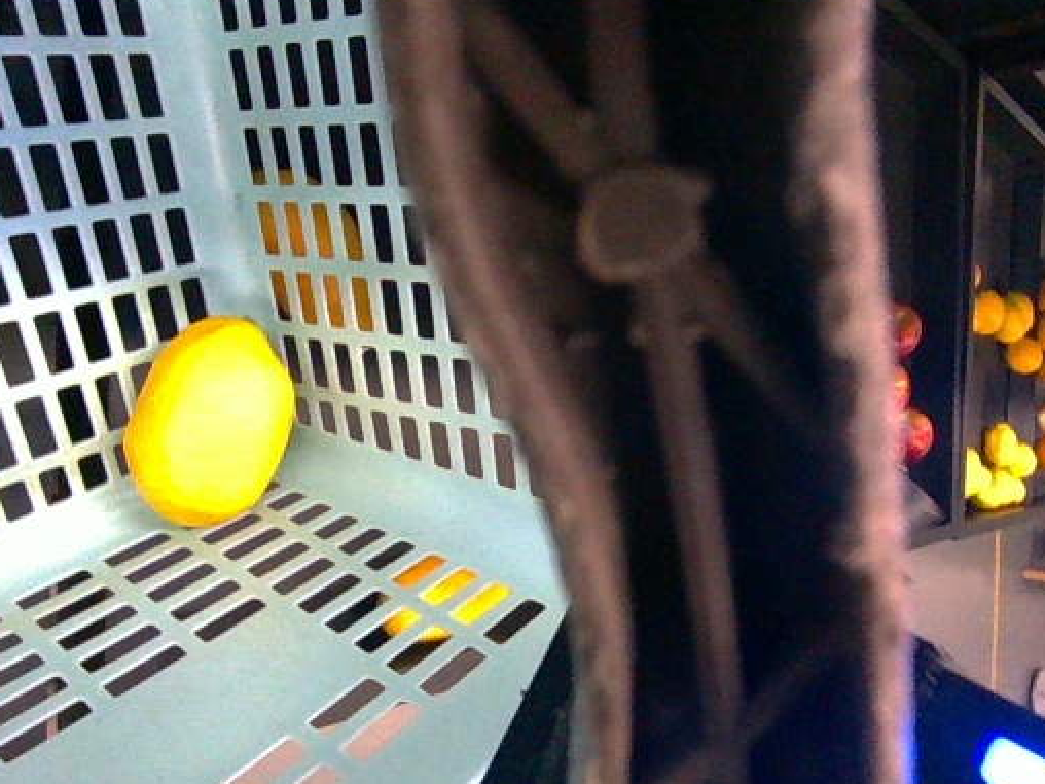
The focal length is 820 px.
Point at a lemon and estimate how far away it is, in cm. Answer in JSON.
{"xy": [208, 420], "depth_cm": 29.8}
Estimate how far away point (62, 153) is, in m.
0.272
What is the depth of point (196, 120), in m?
0.300
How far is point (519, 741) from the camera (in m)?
0.081
